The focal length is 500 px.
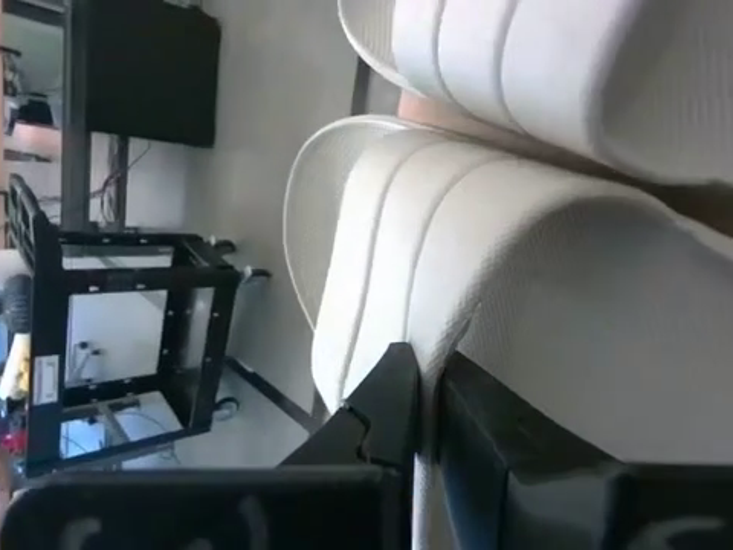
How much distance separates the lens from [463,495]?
0.074 metres

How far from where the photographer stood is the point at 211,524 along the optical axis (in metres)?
0.036

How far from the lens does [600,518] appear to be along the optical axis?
38mm

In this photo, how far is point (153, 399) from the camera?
2146 mm

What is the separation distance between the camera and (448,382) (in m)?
0.086

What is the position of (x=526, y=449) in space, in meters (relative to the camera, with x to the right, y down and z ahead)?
(0.020, 0.022, 0.062)

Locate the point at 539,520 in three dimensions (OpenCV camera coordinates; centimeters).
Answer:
(1.7, 2.4, 4.8)

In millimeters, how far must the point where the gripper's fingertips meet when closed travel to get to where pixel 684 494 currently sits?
75

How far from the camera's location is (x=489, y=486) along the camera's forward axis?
0.206 ft

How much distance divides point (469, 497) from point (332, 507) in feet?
0.140

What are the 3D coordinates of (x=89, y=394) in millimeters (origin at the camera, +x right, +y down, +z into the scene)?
(-1165, 504, 2079)

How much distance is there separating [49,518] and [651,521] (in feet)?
0.144

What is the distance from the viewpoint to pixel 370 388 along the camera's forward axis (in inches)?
3.24

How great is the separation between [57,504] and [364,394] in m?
0.049

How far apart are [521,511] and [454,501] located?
2.9cm

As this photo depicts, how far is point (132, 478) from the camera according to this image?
0.035 m

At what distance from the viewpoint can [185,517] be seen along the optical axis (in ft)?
0.117

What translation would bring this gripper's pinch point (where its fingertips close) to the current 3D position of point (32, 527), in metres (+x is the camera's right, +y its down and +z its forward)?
(-0.036, -0.002, -0.073)

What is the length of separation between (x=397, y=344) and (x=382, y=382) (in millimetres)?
23
